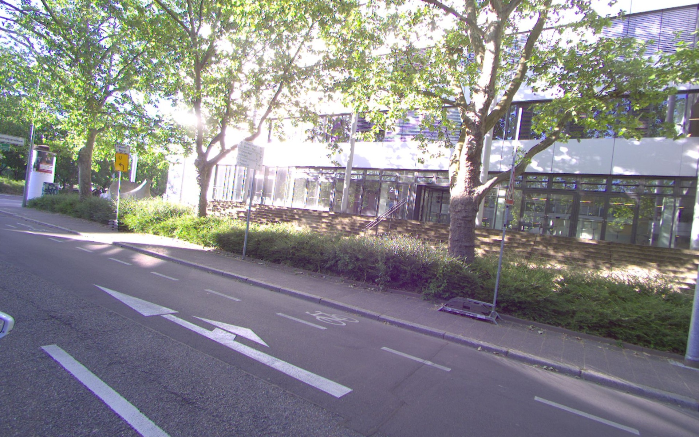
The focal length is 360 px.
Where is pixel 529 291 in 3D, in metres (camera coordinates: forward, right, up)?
(7.55, 3.75, -1.27)

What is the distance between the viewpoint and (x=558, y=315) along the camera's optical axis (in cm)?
718

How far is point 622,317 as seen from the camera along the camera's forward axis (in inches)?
261

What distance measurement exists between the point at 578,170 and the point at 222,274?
17.5 metres

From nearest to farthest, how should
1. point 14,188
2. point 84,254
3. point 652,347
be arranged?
1. point 652,347
2. point 84,254
3. point 14,188

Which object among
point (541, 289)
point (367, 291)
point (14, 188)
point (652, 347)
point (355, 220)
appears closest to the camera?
point (652, 347)

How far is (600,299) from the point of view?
715 centimetres

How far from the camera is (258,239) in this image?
38.4ft

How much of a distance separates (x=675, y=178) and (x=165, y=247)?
70.2 feet

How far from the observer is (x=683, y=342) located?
6.07 meters

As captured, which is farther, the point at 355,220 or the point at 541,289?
the point at 355,220

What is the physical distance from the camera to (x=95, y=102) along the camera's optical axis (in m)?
16.3

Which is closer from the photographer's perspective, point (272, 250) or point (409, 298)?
point (409, 298)

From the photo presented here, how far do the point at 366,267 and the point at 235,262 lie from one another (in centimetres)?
406

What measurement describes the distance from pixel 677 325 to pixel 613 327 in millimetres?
1011

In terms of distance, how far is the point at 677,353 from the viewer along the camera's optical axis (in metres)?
6.11

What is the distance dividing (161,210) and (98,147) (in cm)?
1135

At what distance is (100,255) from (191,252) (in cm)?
259

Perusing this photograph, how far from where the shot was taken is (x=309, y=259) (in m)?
10.3

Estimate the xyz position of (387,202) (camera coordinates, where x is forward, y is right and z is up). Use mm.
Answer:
(24621, 2517, 1700)

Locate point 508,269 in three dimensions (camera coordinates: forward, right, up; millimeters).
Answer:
(8438, 3687, -937)

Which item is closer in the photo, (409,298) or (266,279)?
(409,298)

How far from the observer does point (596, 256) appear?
1285cm
